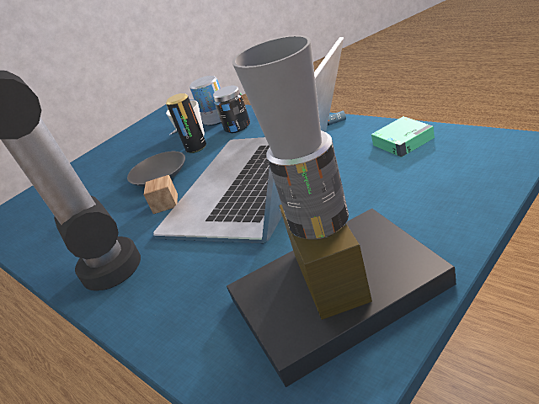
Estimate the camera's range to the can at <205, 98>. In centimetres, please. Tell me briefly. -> 121.5 centimeters from the camera.
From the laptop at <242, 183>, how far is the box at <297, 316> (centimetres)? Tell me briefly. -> Best guess: 39.7 centimeters.
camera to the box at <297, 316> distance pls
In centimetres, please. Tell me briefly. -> It's about 59.8 centimeters away.
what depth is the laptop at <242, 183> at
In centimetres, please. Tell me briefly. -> 94.2 centimeters, roughly.
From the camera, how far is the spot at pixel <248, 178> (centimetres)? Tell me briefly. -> Roughly 95.4 centimeters.
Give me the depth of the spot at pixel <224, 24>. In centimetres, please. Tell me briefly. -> Roughly 371.0 centimeters.
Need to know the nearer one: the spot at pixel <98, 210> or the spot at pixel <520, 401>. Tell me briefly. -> The spot at pixel <98, 210>, by the look of it.
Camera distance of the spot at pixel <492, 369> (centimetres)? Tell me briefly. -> It's about 146.0 centimeters away.
